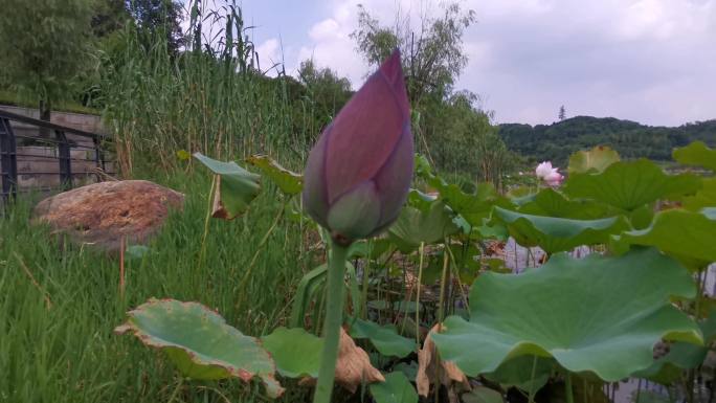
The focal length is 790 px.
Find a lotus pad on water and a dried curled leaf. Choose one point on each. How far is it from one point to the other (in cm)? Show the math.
Lotus pad on water: at (575, 315), depth ≈ 123.3 cm
Dried curled leaf: at (200, 342), depth ≈ 126.2 cm
Gap across the image ≈ 58.9 cm
Depth gap = 126.2 − 123.3 = 2.9 cm
Straight-line distance = √(gap across the image² + depth gap²) = √(58.9² + 2.9²) = 59.0 cm
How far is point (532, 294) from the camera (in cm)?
128.2
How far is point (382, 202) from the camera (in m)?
0.862
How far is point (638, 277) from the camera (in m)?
1.233
